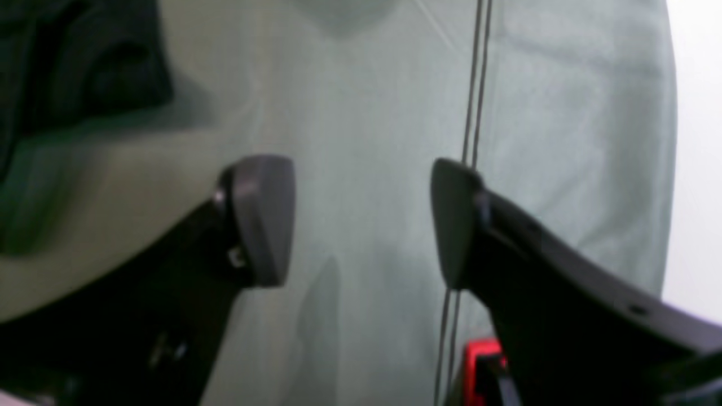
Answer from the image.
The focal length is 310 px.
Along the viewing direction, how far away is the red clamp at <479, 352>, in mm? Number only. 212
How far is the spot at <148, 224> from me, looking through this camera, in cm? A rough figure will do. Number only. 16
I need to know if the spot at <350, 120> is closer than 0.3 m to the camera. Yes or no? yes
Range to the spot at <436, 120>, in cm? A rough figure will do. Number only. 20
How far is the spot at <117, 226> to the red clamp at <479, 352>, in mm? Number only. 234
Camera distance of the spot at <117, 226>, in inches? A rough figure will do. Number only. 6
